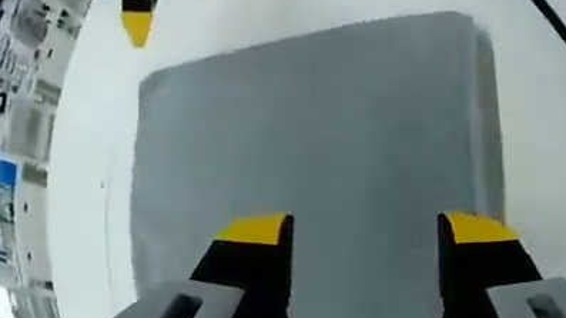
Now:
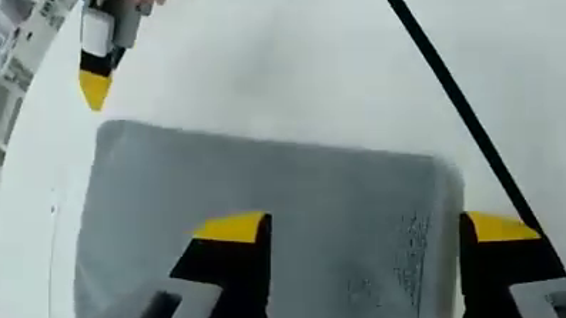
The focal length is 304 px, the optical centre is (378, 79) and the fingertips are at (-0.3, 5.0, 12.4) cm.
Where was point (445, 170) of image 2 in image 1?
[474, 29]
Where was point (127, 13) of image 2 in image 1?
out of view
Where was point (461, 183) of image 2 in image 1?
[490, 43]
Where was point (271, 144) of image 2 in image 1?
[309, 36]
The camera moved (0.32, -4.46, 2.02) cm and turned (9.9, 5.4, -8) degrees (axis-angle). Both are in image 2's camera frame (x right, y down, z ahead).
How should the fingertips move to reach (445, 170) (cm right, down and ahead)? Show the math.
Same point in image 1: (474, 29)
Lens distortion: too large to triangulate
Depth ≈ 17.4 cm
Right of the camera ≈ 4.0 cm
Down from the camera ≈ 5.5 cm
Offset = (right, down, depth) - fingertips = (4.0, 5.5, 17.4) - (-0.3, 5.0, 12.4) = (4.3, 0.5, 5.0) cm
Between the fingers? no
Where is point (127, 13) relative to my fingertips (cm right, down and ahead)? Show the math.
Same point in image 1: out of view, so can't triangulate
Depth ≈ 14.8 cm
Right of the camera ≈ -16.9 cm
Down from the camera ≈ -4.4 cm
Offset = (right, down, depth) - fingertips = (-16.9, -4.4, 14.8) - (-0.3, 5.0, 12.4) = (-16.6, -9.4, 2.4) cm
Between the fingers? no
